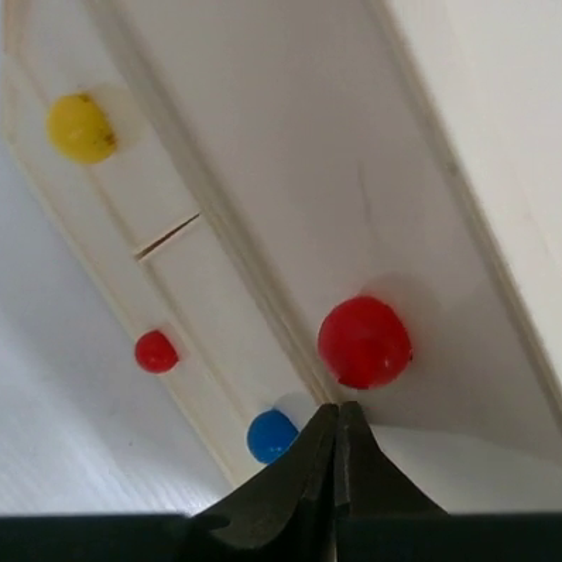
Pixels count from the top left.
If this photo were printed on thin paper and viewed from the printed side, on which side would the yellow knob @ (79, 127) be: left or right?
A. right
B. left
=> B
To tow the drawer @ (54, 48) closer to the centre of the photo, which side of it should the rope be tied to, left or right?
A. left
B. right
=> B
If both were identical tools, which would look larger to this wrist camera, the small red knob @ (154, 352) or the yellow knob @ (79, 127)?
A. the yellow knob
B. the small red knob
=> A
Suppose a hand passes sideways just in front of the lens, blocking the yellow knob @ (79, 127) later than the blue knob @ (270, 431). From which side, right or left, did it enter?
A. left
B. right
=> B
If a divider is placed between the small red knob @ (154, 352) and the blue knob @ (270, 431), on which side of it in the image does the small red knob @ (154, 352) end up, left or right?
A. right
B. left
=> B
Where should a robot be, left or right of the small red knob @ (154, 352), to pull it away from the side edge of the picture it's nearest?
A. right
B. left
=> A
